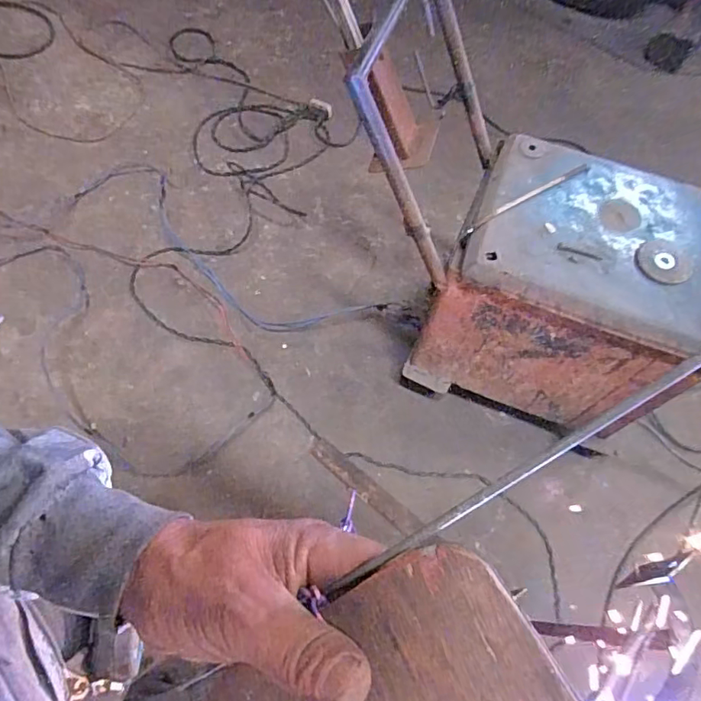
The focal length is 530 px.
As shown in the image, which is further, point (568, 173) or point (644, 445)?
point (644, 445)

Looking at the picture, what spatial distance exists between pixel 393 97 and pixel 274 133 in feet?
3.08

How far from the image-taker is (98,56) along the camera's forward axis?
1.98 m

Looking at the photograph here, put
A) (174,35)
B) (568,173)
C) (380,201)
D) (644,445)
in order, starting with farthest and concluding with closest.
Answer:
(174,35), (380,201), (644,445), (568,173)

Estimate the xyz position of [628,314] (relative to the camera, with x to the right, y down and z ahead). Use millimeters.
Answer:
(474, -60, 902)

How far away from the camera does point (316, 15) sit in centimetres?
201.1

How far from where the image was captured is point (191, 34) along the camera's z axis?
203.9 centimetres

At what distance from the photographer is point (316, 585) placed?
0.762 feet

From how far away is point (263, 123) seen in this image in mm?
1876

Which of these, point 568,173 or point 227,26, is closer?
point 568,173

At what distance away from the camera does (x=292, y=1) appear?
207.9 cm

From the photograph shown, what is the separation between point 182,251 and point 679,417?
5.062ft

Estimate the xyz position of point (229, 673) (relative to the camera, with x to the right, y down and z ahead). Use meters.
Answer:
(-0.054, 0.144, 0.236)

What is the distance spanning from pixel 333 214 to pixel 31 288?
0.92 metres

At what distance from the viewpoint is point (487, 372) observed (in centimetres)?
121.9

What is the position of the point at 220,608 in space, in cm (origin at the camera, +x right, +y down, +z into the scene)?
(-5.2, 10.3, 21.1)

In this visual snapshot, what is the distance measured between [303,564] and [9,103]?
87.01 inches

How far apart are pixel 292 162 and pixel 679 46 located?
1574 mm

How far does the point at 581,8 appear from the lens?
218.3 cm

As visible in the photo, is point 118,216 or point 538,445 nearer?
point 538,445

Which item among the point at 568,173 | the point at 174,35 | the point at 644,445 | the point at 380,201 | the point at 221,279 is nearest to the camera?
the point at 568,173

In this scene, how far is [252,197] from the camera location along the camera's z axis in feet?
5.51

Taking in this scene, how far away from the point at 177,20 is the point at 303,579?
2428 mm
